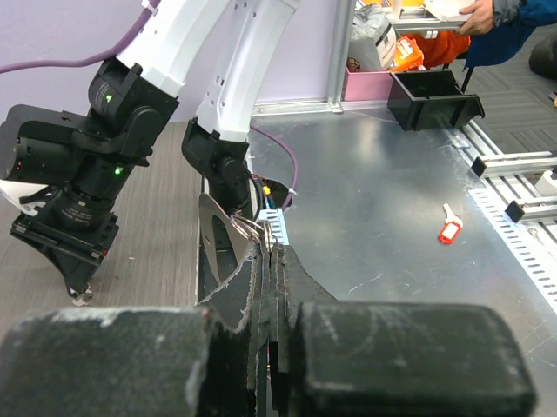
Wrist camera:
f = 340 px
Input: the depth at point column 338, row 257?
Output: 504 millimeters
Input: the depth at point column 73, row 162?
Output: 325 millimeters
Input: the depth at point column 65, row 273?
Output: 413 millimeters
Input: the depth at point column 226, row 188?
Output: 491 millimeters
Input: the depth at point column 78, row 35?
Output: 622 millimeters
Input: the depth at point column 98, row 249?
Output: 400 millimeters
